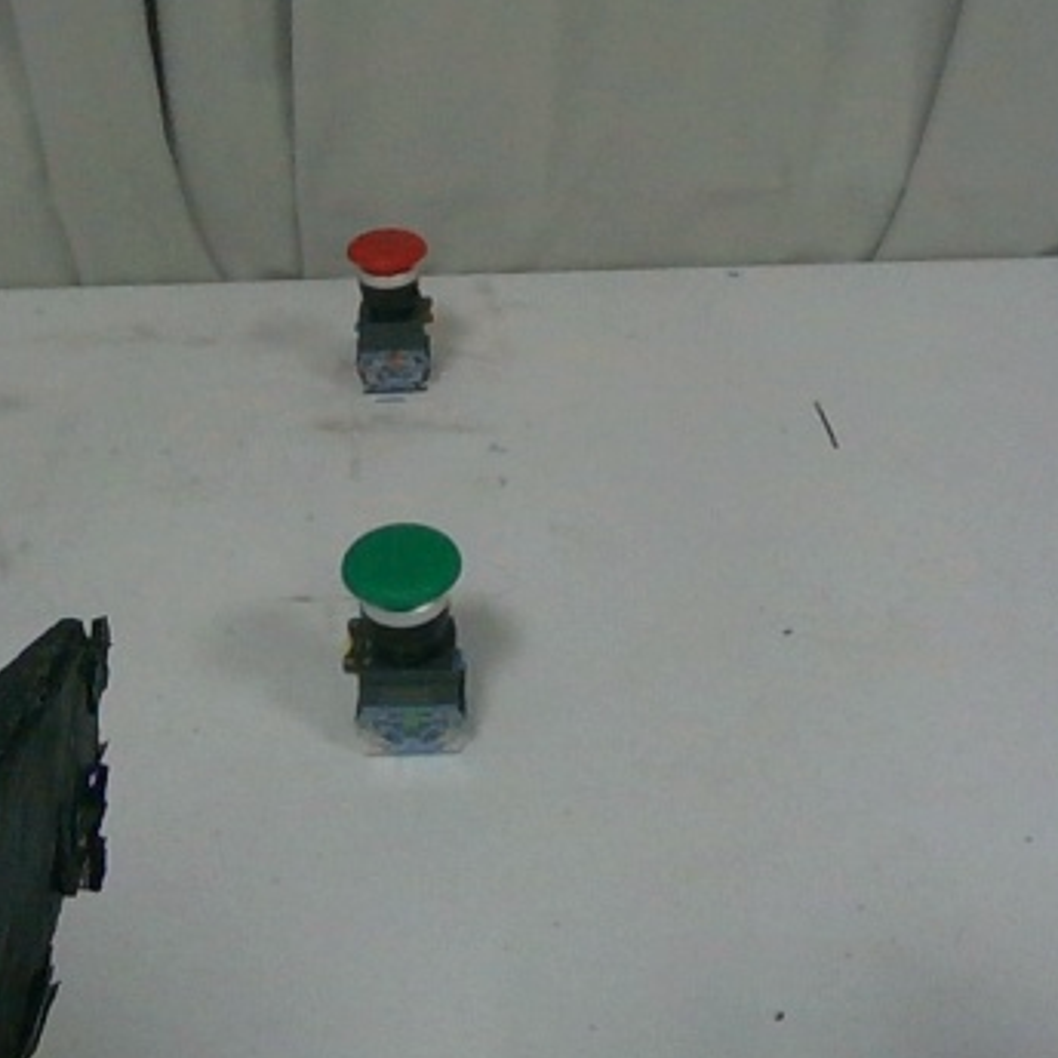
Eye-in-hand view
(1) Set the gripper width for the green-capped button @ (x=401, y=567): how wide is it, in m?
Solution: 0.037 meters
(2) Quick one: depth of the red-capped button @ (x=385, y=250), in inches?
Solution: 22.8 inches
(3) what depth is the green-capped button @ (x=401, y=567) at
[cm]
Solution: 38.5 centimeters
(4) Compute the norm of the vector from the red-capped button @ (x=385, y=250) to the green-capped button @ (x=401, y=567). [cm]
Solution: 22.7 centimeters
